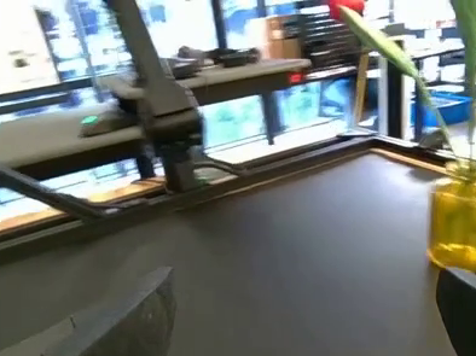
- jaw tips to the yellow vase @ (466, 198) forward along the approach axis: 24.0 cm
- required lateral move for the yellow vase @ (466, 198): right
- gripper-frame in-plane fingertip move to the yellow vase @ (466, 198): 15.6 cm to the right; 5.2 cm down
